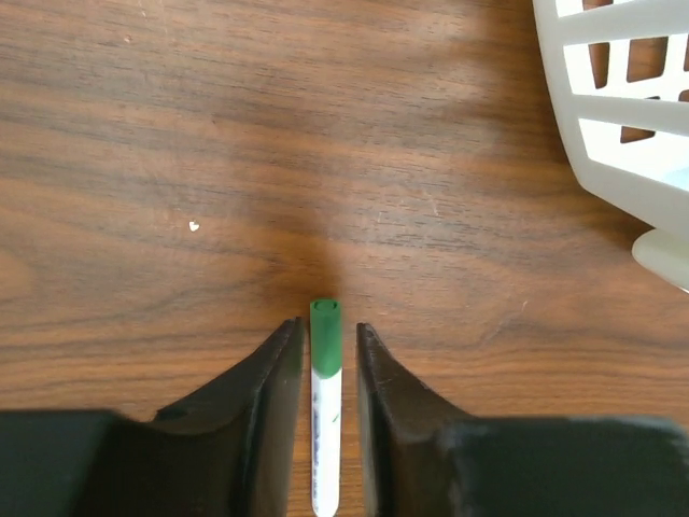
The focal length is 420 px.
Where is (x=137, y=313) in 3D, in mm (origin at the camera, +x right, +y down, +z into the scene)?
(-83, 20, 161)

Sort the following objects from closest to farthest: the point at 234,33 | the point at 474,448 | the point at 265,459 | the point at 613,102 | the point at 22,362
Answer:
the point at 474,448 → the point at 265,459 → the point at 613,102 → the point at 234,33 → the point at 22,362

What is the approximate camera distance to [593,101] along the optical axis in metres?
0.113

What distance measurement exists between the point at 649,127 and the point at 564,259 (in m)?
0.093

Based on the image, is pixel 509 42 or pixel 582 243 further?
pixel 582 243

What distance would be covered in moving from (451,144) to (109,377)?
16.4cm

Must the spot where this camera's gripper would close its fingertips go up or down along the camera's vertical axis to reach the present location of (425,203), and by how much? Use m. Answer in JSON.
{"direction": "up", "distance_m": 0.047}

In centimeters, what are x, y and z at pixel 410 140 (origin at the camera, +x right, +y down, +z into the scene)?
(2.2, -4.4, 15.3)

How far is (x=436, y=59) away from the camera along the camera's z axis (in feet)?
0.471

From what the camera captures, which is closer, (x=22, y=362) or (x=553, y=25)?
(x=553, y=25)

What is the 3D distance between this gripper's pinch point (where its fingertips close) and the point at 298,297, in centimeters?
2.7

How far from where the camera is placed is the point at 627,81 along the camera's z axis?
0.153 metres

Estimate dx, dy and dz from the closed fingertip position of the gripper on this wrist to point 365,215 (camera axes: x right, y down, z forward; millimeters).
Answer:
(14, -42, 12)

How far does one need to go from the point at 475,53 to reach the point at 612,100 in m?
0.055

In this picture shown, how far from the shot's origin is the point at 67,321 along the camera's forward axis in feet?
0.517

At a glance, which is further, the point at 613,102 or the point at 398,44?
the point at 398,44

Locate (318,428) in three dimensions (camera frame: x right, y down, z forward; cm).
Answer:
(-1.4, 7.2, 18.2)

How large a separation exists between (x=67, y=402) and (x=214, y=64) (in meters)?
0.146

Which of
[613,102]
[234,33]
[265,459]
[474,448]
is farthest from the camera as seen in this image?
[234,33]

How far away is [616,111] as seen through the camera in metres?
0.106

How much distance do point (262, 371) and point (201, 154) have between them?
0.083m

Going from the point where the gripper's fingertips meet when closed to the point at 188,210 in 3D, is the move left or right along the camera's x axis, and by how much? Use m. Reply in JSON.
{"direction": "left", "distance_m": 0.050}

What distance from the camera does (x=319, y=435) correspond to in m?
0.183

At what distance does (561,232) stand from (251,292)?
5.17 inches

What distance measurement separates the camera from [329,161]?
151mm

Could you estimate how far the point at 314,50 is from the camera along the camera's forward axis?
0.449 feet

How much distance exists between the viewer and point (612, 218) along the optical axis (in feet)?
0.585
